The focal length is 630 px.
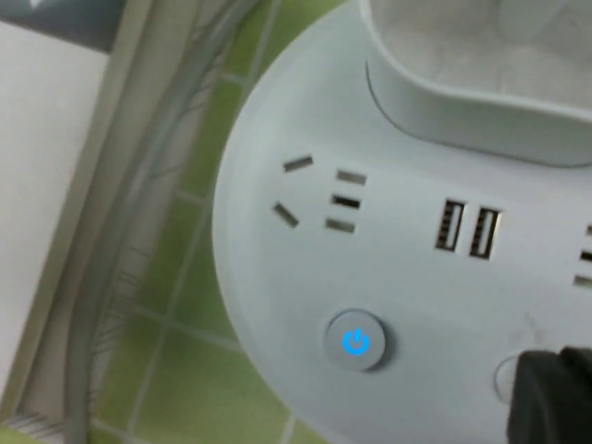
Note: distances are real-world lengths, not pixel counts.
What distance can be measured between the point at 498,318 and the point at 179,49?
0.382ft

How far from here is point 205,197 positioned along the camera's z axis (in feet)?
0.637

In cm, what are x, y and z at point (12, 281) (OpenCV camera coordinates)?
(-7.2, 1.5, 16.3)

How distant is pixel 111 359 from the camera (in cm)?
19.9

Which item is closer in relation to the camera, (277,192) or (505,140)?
(505,140)

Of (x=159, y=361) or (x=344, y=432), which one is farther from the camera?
(x=159, y=361)

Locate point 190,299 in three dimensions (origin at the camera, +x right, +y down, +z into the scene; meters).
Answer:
(-0.032, 0.024, 0.196)

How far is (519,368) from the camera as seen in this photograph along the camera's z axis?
4.03 inches

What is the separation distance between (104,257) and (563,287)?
124mm

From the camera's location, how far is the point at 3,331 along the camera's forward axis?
0.536ft

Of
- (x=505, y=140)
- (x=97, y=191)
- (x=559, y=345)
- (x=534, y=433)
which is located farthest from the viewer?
(x=97, y=191)

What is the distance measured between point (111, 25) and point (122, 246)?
6.3 cm

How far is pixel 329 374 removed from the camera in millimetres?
160

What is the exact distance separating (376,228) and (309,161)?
0.079 feet

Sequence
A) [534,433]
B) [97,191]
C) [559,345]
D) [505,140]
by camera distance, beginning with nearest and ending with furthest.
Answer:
[534,433], [505,140], [559,345], [97,191]

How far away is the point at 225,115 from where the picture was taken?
0.193 meters

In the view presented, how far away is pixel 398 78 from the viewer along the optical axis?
0.347ft

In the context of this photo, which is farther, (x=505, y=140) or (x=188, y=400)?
(x=188, y=400)

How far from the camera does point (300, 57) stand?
6.35 inches

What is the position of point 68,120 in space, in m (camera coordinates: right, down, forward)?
(-0.057, -0.025, 0.161)

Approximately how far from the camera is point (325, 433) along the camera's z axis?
6.46 inches

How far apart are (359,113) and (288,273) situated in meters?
0.044

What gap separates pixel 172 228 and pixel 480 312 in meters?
0.096
